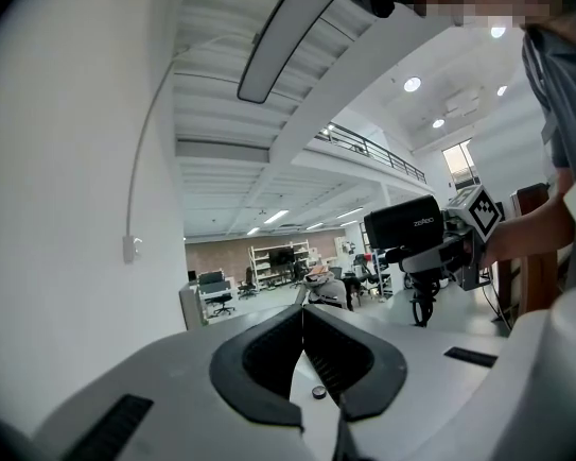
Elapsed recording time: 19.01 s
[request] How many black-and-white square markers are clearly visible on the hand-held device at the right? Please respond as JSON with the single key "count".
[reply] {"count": 1}
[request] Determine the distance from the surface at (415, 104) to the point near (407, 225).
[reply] 7.30m.
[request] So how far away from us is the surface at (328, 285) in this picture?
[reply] 2.07m.
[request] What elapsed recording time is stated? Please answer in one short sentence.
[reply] The stated elapsed recording time is 19.01 s.
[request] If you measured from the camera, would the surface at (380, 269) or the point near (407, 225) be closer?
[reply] The point near (407, 225).
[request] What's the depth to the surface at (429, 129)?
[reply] 4.84m.
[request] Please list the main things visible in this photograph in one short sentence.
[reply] The photograph shows a white table, a small round dark object, black gripper fingers, a hand-held device with a square marker, office chairs, shelves and ceiling lights.
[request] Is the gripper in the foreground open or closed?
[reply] Closed or nearly closed
